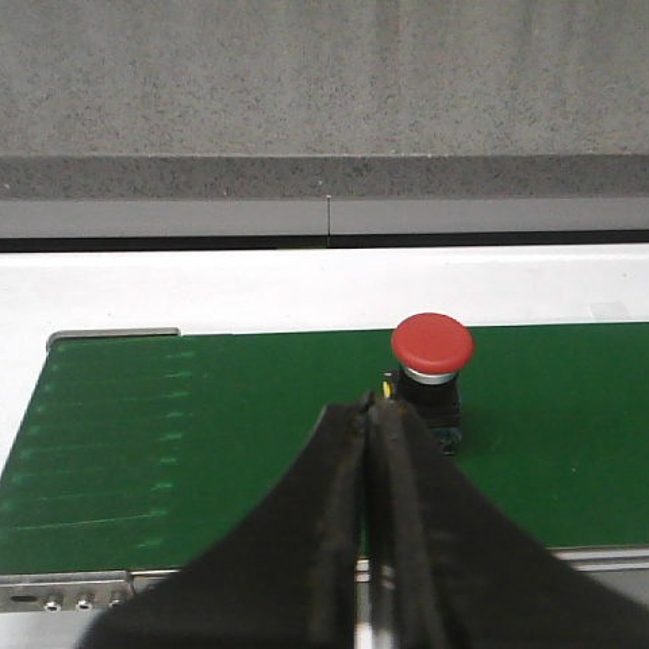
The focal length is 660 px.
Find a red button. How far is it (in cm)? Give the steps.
Pixel: (433, 344)
Edges: (392, 343), (472, 343)
Span in the image = 472 - 392 = 80 px
Real span ≈ 3.8 cm
Depth = focal length · real span / span in the image = 660 · 3.8 / 80 = 31.4 cm
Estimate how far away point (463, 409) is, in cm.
37.4
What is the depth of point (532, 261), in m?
0.576
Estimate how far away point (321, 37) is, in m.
0.685
